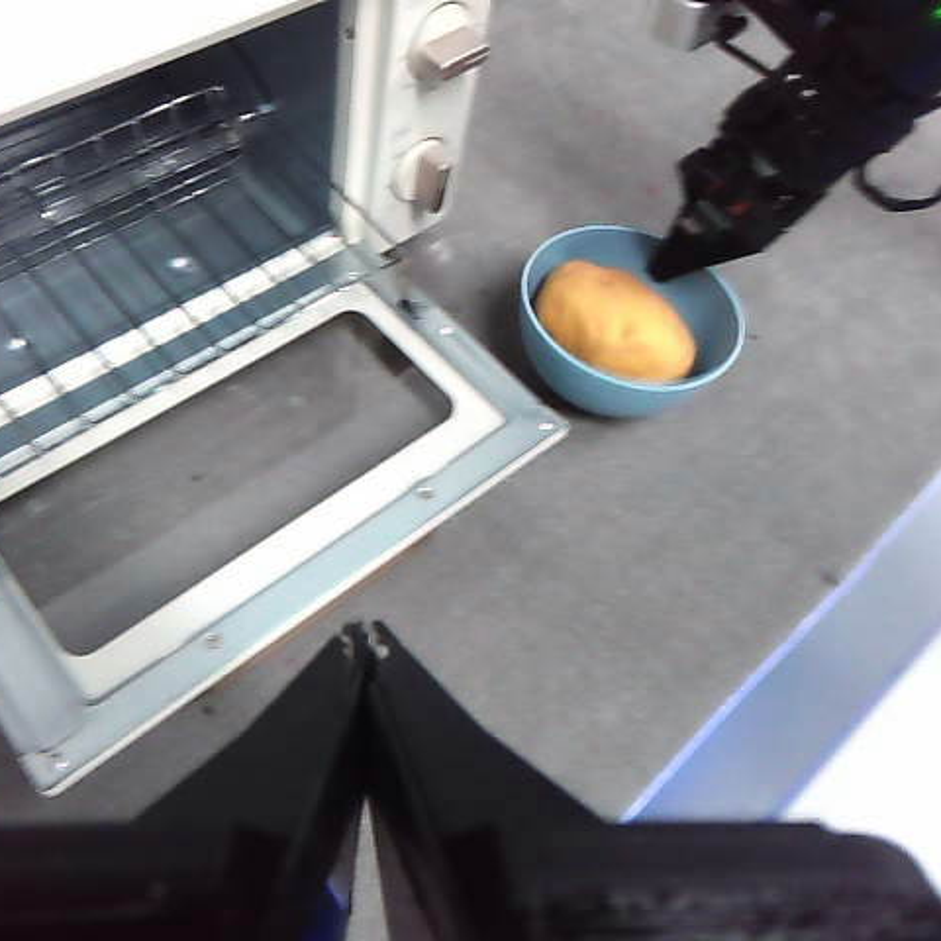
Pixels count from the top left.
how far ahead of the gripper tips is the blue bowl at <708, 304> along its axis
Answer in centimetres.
39.2

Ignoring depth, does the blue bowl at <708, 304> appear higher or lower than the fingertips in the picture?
higher

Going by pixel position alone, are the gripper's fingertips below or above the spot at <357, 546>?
below

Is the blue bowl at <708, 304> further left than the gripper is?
no

